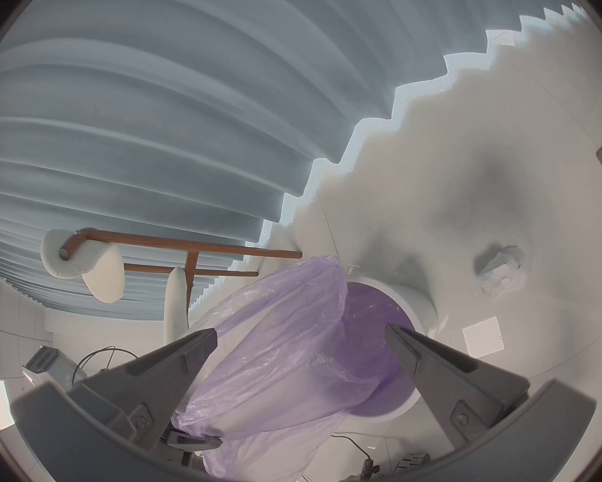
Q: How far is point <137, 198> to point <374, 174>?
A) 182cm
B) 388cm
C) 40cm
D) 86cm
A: D) 86cm
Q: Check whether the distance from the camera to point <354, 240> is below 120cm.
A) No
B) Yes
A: B) Yes
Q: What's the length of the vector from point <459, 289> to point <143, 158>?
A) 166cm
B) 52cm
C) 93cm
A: C) 93cm
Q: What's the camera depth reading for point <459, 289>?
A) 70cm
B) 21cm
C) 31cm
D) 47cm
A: C) 31cm
